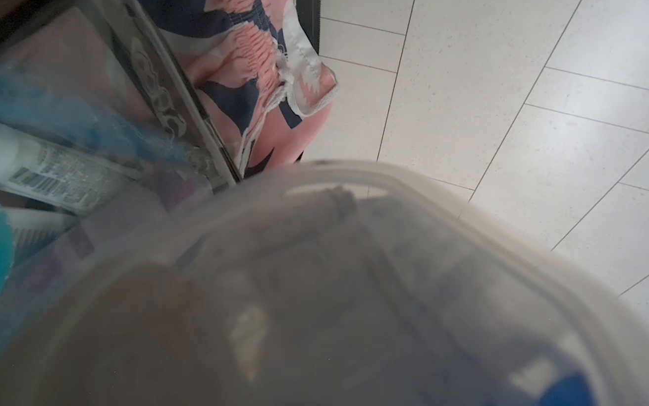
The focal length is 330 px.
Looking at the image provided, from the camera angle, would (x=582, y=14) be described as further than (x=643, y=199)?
No

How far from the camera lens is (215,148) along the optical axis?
0.21 meters

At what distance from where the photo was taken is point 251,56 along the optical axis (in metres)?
0.23

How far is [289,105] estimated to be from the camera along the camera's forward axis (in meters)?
0.28

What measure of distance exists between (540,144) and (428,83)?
0.14 m

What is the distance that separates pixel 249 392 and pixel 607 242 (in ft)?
1.60

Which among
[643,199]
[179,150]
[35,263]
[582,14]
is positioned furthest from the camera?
[643,199]

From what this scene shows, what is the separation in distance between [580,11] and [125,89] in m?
0.34

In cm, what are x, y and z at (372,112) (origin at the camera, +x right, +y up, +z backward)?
(5.7, 10.1, -39.6)

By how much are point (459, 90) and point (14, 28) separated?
34.8 cm

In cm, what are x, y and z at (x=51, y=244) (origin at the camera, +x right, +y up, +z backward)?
(-12.1, -1.7, -15.2)

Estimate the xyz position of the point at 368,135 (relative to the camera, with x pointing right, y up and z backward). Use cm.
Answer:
(5.6, 8.0, -42.1)

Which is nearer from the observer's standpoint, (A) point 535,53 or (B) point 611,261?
(A) point 535,53

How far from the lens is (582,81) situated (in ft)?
1.01

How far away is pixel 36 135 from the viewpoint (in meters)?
0.13

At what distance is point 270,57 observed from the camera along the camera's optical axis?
244 millimetres

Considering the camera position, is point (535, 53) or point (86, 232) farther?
point (535, 53)

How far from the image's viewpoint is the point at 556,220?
424 millimetres

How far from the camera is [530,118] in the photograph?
13.60 inches

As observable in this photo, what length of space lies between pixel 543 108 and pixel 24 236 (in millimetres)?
414

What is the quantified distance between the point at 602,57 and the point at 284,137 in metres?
0.29

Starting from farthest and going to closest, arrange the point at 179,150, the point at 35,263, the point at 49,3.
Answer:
the point at 179,150 > the point at 35,263 > the point at 49,3

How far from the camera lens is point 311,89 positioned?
0.29 meters
